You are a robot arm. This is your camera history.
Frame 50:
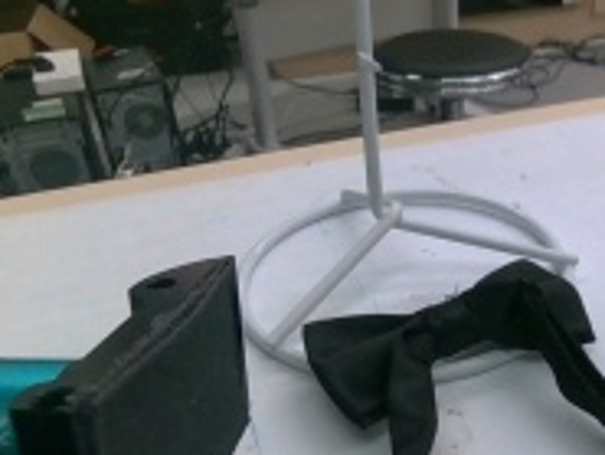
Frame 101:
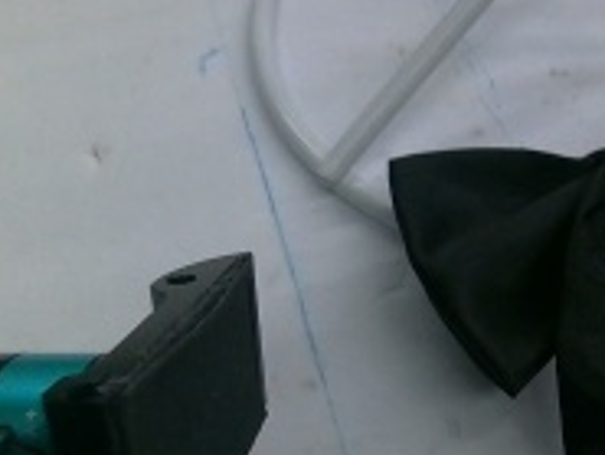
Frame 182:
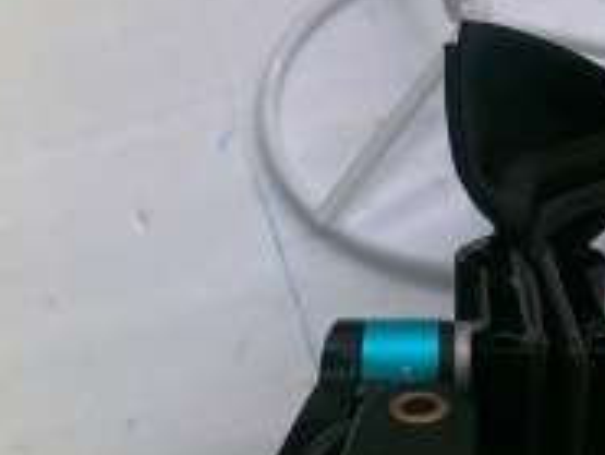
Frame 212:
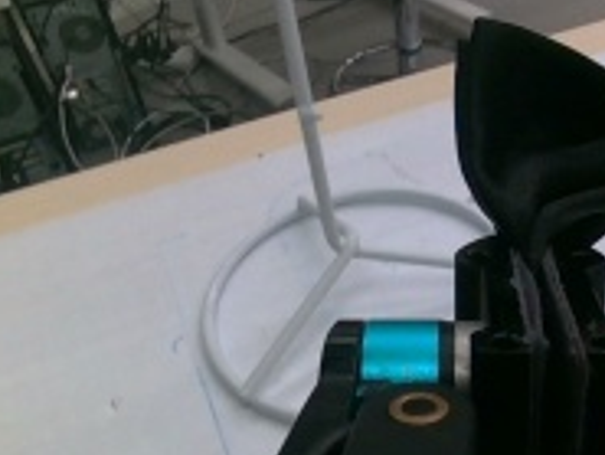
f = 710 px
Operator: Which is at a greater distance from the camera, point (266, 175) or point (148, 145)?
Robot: point (148, 145)
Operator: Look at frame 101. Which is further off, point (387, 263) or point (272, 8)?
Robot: point (272, 8)
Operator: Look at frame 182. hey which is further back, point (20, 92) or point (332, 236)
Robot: point (20, 92)
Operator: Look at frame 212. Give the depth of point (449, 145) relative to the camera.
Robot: approximately 38.1 cm
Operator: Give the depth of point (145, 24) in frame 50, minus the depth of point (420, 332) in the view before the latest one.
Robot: 258.9 cm
